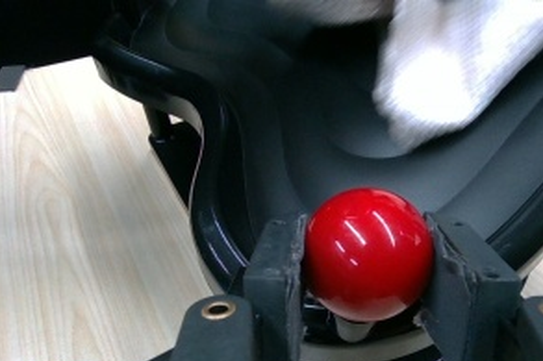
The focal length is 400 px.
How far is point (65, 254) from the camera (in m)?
0.258
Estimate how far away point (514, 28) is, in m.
0.156
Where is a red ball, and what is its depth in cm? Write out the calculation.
Location: (367, 254)
Opposite edges: (368, 189), (368, 321)
Apparent size = 321 − 189 = 132 px
True size ≈ 3.0 cm
Depth = focal length × true size ÷ apparent size = 400 × 3.0 ÷ 132 = 9.1 cm
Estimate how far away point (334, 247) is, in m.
0.088
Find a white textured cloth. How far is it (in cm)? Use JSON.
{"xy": [460, 45], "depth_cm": 16.7}
